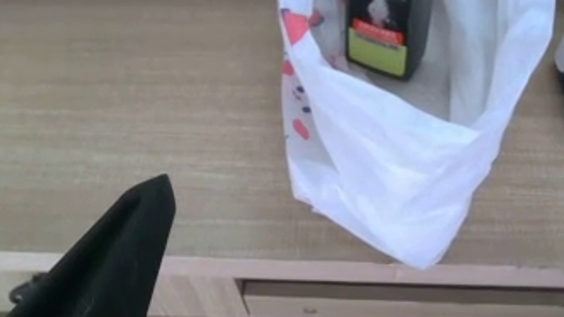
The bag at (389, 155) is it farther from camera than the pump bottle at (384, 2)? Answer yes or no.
no
